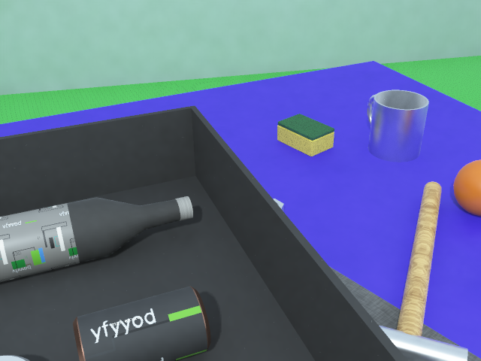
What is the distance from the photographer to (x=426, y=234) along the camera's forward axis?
0.674 metres

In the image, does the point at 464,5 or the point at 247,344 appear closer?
the point at 247,344

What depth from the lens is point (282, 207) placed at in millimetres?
754

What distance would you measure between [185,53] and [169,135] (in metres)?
2.769

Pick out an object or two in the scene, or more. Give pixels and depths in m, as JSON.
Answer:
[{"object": "sponge", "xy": [305, 134], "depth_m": 0.902}, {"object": "can", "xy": [146, 329], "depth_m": 0.493}]

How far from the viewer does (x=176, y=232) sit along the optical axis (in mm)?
724

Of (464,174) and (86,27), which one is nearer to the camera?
(464,174)

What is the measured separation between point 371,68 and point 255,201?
2.680 feet

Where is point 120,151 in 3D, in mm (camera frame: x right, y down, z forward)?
(-177, -43, 786)

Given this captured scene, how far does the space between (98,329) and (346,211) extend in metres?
0.408

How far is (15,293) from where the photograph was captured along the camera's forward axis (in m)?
0.624

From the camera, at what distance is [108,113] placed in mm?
1087

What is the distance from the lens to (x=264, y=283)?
63.2 centimetres

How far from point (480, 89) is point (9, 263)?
10.806 ft

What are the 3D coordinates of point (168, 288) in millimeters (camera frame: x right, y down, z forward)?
(-85, 127, 628)

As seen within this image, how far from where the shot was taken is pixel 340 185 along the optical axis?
0.830 metres

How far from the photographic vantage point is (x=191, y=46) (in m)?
3.438

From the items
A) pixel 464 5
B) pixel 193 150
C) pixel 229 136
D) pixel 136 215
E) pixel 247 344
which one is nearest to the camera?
pixel 247 344
